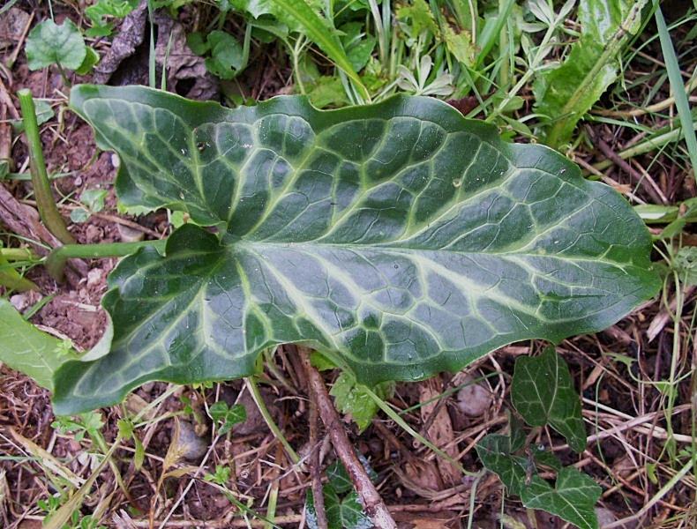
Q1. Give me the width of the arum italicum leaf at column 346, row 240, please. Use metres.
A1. Approximately 0.106 metres.

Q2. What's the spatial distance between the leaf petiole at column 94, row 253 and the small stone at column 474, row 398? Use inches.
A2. About 7.3 inches.

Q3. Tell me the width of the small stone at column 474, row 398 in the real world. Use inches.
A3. The small stone at column 474, row 398: about 0.6 inches.

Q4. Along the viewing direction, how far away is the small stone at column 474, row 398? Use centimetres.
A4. Close to 46.5 centimetres.

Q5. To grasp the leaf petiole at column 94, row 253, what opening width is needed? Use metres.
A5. 0.006 metres

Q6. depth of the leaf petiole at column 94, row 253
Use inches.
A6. About 16.8 inches.

